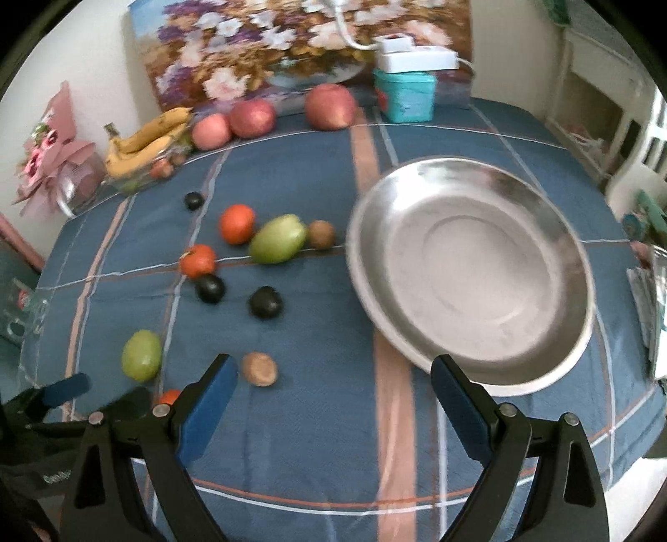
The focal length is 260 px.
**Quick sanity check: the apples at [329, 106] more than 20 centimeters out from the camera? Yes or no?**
Yes

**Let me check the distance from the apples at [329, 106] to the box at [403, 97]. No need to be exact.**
11 centimeters

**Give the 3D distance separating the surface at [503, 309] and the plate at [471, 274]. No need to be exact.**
4 centimeters

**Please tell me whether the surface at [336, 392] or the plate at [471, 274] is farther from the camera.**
The plate at [471, 274]

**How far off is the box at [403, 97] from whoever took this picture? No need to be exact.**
28 centimeters

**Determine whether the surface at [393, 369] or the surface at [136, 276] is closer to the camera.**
The surface at [393, 369]

